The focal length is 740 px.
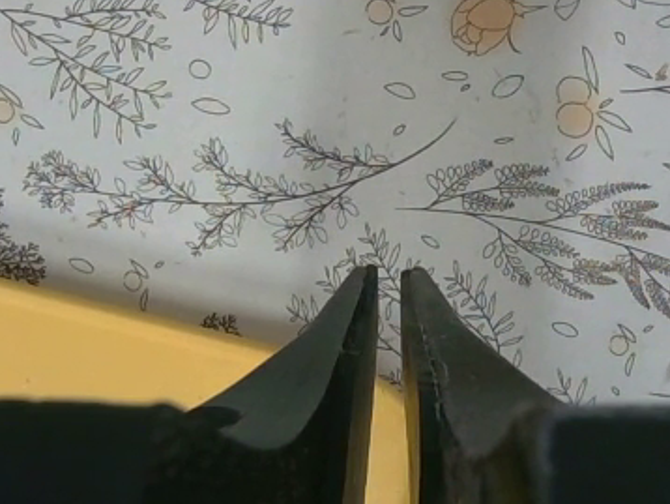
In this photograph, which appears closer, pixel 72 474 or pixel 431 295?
pixel 72 474

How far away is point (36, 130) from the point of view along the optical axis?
0.736 ft

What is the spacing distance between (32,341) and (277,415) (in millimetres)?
179

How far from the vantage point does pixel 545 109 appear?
0.20 meters

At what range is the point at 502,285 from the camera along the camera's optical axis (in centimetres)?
21.3

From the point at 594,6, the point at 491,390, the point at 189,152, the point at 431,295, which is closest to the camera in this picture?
the point at 491,390

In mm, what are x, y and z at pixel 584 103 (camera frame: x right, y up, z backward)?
(71, 42, -202)

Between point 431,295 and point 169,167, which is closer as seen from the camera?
point 431,295

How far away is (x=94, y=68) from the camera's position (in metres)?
0.22

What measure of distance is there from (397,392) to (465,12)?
113 millimetres

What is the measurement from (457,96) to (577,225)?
2.01 inches

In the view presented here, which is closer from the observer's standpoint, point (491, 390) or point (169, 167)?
point (491, 390)

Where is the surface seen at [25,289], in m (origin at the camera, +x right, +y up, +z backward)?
(-0.091, -0.011, -0.225)

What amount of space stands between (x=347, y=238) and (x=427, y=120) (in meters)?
0.04

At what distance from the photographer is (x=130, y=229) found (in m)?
0.23

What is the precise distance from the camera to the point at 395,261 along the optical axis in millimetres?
216

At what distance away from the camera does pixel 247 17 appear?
21.0cm

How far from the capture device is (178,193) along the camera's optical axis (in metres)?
0.22

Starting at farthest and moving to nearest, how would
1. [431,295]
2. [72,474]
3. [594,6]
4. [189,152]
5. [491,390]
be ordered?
[189,152]
[594,6]
[431,295]
[491,390]
[72,474]

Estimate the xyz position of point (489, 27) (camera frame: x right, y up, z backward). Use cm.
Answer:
(4.4, 6.4, -20.1)

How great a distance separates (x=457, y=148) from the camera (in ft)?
0.68

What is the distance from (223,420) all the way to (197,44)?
0.528 feet
